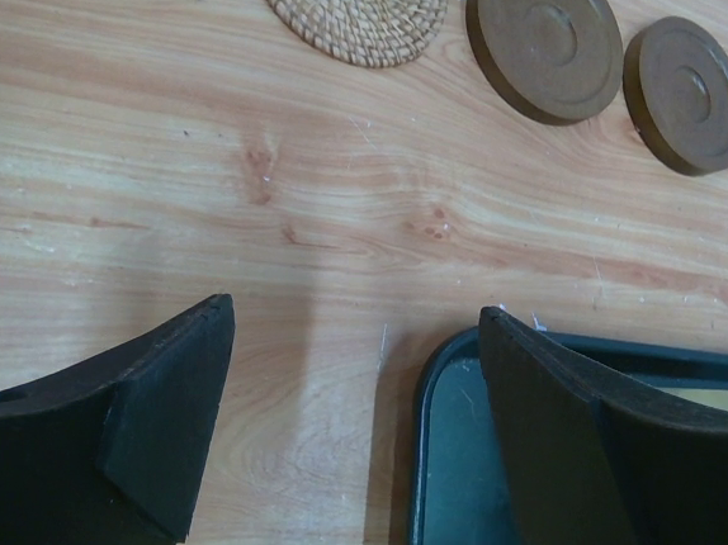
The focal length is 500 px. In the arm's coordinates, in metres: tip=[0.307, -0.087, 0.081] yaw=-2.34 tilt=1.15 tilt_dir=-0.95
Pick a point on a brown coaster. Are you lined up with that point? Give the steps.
Brown coaster: at (685, 100)
Where the gripper would land if it went straight down: (294, 328)
Offset right in the image ≈ 0.254 m
Offset up in the image ≈ 0.164 m
Image right, in the arm's axes = (cos(yaw), sin(yaw)) = (cos(-2.34), sin(-2.34)) = (-0.696, -0.718)
Image up, in the arm's axes = (-sin(yaw), cos(yaw)) = (0.718, -0.696)
Move = offset right · image right + offset up · image up = 0.254 · (-0.696, -0.718) + 0.164 · (0.718, -0.696) = (-0.059, -0.297) m
Goal = tip + move = (0.307, -0.087) + (-0.059, -0.297) = (0.248, -0.384) m
Length of the move = √((-0.059)² + (-0.297)²) = 0.303 m
Lined up (within 0.02 m)? 0.303 ≥ 0.02, so no
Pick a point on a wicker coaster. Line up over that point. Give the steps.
Wicker coaster: at (367, 3)
Where the gripper would land if it went straight down: (294, 328)
Offset right in the image ≈ 0.024 m
Offset up in the image ≈ 0.161 m
Image right, in the arm's axes = (cos(yaw), sin(yaw)) = (cos(-2.34), sin(-2.34)) = (-0.696, -0.718)
Image up, in the arm's axes = (-sin(yaw), cos(yaw)) = (0.718, -0.696)
Move = offset right · image right + offset up · image up = 0.024 · (-0.696, -0.718) + 0.161 · (0.718, -0.696) = (0.099, -0.129) m
Goal = tip + move = (0.307, -0.087) + (0.099, -0.129) = (0.406, -0.216) m
Length of the move = √(0.099² + (-0.129)²) = 0.163 m
Lined up before moving (within 0.02 m)? 0.163 ≥ 0.02, so no
